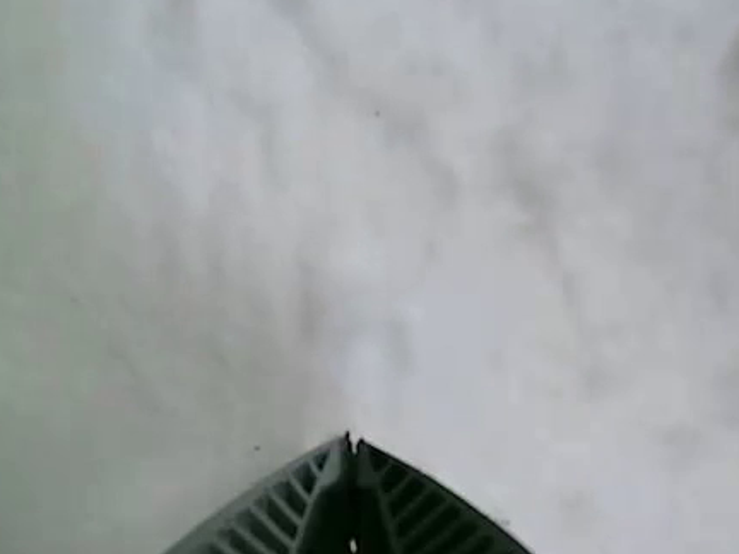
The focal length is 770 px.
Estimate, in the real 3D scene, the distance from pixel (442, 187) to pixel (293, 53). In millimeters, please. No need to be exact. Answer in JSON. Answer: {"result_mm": 34}
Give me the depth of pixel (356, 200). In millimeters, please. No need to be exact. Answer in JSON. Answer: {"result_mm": 137}
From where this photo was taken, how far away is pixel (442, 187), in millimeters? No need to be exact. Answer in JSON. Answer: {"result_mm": 135}
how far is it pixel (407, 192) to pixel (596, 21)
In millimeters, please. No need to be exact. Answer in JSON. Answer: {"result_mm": 41}
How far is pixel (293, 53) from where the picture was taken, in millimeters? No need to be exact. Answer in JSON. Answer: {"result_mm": 137}
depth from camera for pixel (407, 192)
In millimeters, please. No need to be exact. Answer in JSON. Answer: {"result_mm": 136}
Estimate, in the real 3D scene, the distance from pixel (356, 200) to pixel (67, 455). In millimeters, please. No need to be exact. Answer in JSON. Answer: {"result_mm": 76}
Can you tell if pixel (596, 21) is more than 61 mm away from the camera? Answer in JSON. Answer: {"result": true}
